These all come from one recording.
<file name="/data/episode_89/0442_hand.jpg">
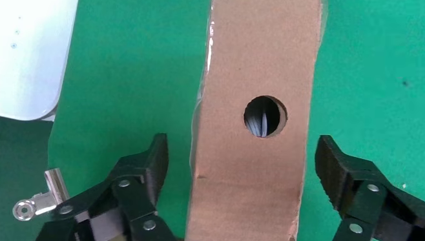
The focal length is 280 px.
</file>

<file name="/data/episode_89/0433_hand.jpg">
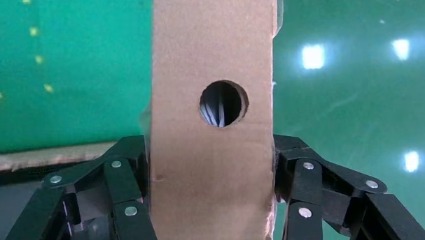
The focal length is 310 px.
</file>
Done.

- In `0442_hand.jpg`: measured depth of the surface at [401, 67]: 0.367 m
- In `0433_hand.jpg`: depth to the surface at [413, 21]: 0.838 m
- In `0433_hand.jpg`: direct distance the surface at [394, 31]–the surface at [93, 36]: 0.742 m
